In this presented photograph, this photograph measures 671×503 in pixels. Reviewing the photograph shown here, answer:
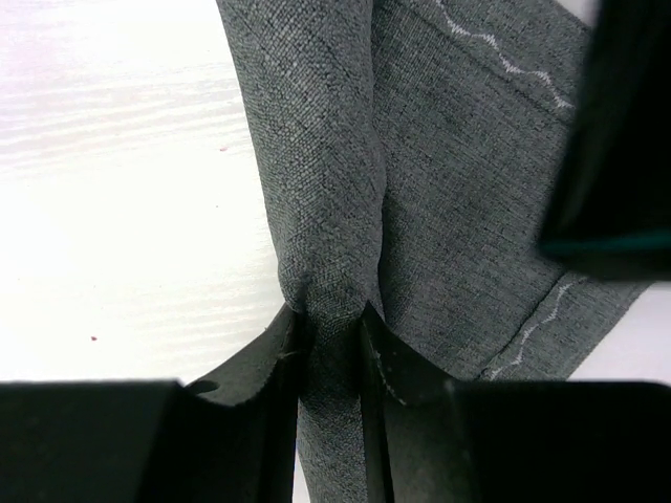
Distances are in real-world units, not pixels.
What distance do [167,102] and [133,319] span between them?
0.286 ft

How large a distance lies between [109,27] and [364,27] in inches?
3.31

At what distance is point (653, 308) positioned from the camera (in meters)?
0.171

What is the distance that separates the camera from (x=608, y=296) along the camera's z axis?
16.7cm

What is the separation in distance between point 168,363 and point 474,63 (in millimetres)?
167

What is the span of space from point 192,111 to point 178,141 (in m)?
0.012

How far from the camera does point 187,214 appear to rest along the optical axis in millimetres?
154

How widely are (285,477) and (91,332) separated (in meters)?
0.120

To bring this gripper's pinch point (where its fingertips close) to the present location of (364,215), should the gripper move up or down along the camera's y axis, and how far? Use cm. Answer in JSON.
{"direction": "up", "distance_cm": 3.2}

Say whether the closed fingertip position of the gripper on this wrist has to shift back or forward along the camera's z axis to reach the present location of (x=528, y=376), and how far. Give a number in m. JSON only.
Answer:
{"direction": "forward", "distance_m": 0.030}

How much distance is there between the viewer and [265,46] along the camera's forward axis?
10.9cm

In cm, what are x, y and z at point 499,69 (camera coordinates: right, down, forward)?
(5.6, -6.2, 13.8)

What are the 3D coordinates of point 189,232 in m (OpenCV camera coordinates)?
(-0.055, -0.008, 0.156)

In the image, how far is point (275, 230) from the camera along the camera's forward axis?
12.9cm

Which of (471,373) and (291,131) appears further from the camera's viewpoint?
(471,373)

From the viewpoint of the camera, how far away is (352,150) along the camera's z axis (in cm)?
11.8

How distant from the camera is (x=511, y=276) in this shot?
0.163m

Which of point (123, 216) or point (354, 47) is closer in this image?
point (354, 47)

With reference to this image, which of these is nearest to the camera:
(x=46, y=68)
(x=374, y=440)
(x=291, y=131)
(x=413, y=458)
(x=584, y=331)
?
(x=413, y=458)

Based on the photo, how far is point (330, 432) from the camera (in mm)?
141

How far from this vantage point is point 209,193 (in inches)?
5.95

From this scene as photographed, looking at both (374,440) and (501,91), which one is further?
(501,91)

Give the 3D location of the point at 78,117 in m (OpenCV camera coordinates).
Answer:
(-0.089, -0.047, 0.141)

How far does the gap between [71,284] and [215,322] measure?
5.8 cm

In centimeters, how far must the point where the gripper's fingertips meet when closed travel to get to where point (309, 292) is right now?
2.4

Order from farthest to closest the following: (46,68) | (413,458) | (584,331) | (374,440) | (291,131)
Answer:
1. (584,331)
2. (46,68)
3. (291,131)
4. (374,440)
5. (413,458)

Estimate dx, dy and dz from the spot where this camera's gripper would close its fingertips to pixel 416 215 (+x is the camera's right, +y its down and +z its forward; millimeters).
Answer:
(33, -35, 3)
